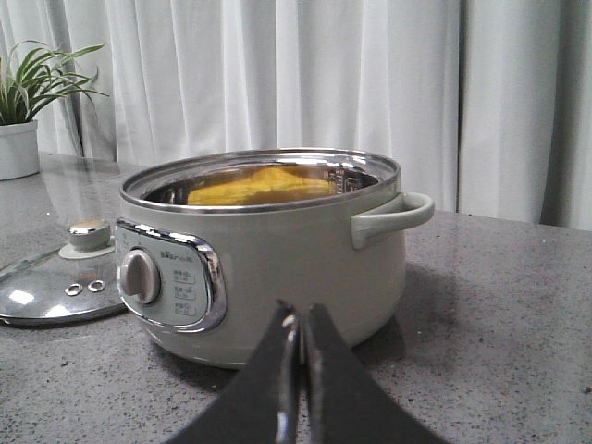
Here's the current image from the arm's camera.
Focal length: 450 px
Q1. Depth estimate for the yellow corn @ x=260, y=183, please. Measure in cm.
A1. It's roughly 48.0 cm from the lens.

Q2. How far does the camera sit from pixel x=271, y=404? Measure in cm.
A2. It's roughly 7.2 cm from the lens.

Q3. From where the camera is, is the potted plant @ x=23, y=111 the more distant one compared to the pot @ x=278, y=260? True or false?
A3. True

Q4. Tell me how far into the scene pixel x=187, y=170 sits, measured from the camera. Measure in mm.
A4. About 460 mm from the camera.

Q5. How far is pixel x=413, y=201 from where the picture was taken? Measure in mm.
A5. 350 mm or so.

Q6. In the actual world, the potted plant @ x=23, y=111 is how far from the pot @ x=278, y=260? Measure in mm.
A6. approx 1147 mm

